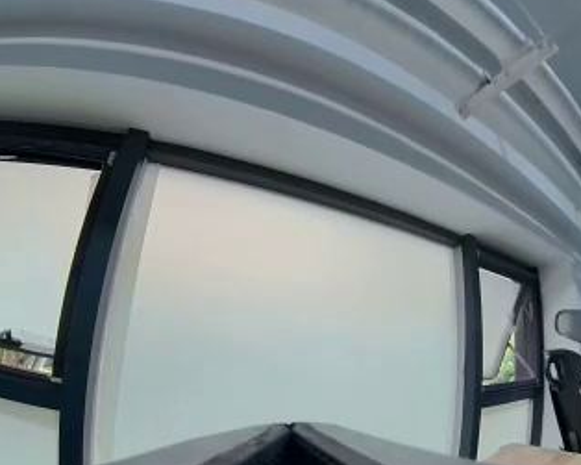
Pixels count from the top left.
If you measured from the camera, how much farther would the surface at (530, 123) be than the surface at (108, 356)? -> About 21 cm.
Work out how far the surface at (45, 386) is from the surface at (39, 336). -> About 20 cm.
Which sits further from the lens, the surface at (45, 386) or the surface at (39, 336)? -> The surface at (39, 336).
Compare the depth of the surface at (97, 410) and the surface at (522, 288). Which is farther? -> The surface at (522, 288).
What's the range from the camera to the surface at (409, 45)? -> About 78 cm.
How far is the surface at (409, 45) away from the surface at (522, 288)? -> About 189 cm.
